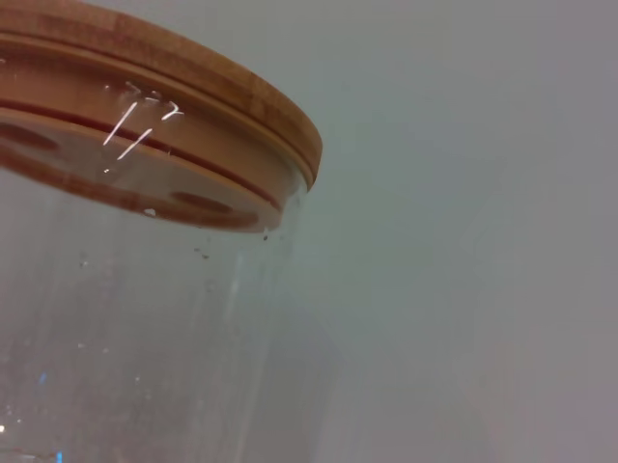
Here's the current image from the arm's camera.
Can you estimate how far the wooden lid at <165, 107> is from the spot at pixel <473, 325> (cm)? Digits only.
22.6
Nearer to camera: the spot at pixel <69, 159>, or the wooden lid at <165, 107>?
wooden lid at <165, 107>
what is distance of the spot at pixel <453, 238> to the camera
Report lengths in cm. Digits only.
34.3
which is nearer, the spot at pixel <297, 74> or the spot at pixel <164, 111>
spot at pixel <164, 111>
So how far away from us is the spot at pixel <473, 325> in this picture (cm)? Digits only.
33.1
